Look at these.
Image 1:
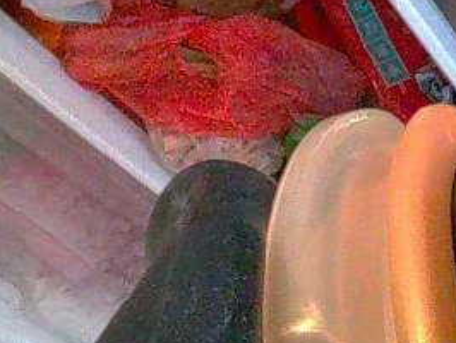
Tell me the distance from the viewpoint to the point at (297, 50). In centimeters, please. 40.9
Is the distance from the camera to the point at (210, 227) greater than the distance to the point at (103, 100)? No.
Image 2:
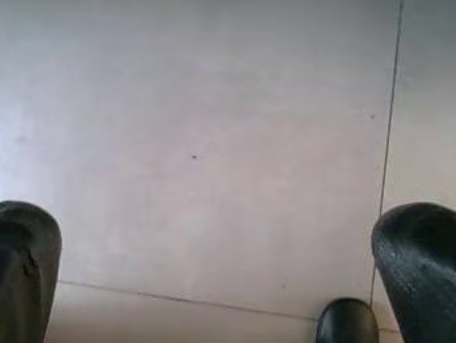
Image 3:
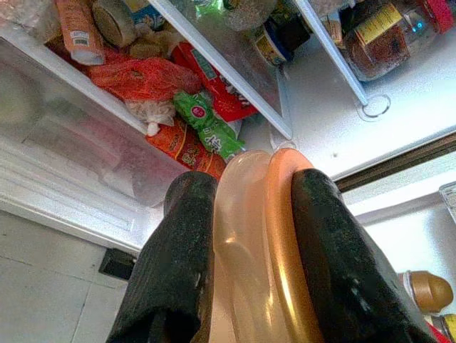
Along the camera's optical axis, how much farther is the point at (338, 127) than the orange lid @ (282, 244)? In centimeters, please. 42.2
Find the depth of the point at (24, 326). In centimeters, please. 58.9
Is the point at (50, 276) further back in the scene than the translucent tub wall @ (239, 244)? Yes.
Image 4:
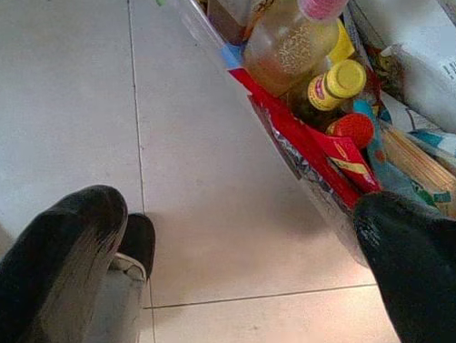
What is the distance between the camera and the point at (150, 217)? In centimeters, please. 62.9
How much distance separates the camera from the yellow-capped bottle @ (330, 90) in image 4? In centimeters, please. 31.5
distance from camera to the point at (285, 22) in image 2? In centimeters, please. 67.8
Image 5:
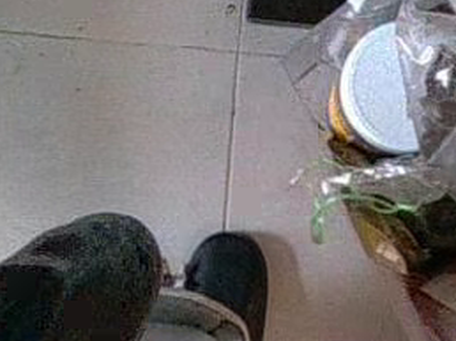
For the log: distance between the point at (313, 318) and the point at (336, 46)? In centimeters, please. 23.6
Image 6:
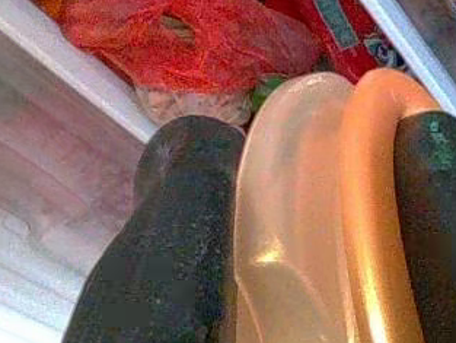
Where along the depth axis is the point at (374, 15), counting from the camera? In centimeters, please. 33.3
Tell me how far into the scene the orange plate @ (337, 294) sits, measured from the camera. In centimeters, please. 7.1
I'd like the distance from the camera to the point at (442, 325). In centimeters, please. 6.4
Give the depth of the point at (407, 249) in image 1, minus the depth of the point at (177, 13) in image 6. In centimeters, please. -32.2
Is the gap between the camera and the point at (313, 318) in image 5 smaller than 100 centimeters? Yes.
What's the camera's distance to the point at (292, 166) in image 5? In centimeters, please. 61.7
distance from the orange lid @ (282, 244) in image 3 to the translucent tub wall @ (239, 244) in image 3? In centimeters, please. 1.1
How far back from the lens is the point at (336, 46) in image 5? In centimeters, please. 60.4
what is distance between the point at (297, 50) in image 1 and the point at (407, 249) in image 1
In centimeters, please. 34.5
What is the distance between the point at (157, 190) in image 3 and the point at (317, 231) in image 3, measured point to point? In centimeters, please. 69.2
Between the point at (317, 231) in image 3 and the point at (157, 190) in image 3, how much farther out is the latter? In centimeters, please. 66.1
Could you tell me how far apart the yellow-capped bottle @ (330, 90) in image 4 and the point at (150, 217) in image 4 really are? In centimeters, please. 41.1
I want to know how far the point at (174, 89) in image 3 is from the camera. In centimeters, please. 50.7
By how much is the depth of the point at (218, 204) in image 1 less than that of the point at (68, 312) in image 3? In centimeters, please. 56.4
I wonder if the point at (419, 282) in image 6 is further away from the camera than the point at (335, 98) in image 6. No.
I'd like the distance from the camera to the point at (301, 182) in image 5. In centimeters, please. 61.7
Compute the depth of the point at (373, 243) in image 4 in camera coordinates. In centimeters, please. 9.2
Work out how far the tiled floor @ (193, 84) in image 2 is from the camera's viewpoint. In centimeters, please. 68.3
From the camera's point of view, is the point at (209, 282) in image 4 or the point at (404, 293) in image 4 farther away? point at (209, 282) in image 4
